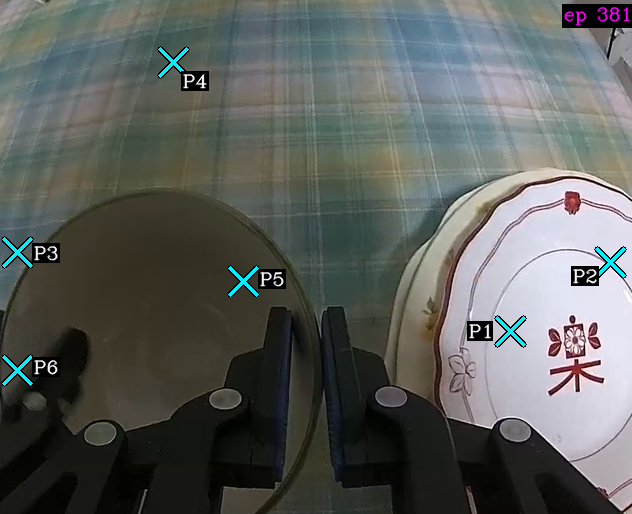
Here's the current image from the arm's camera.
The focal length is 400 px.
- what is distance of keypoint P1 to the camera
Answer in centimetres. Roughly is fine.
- roughly 18 cm
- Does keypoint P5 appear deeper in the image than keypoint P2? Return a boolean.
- false
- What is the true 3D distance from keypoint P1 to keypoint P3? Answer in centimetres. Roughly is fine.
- roughly 30 cm
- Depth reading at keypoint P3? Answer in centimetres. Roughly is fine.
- roughly 22 cm
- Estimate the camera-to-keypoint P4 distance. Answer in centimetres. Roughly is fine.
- roughly 27 cm
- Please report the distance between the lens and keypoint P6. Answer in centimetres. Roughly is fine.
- roughly 12 cm
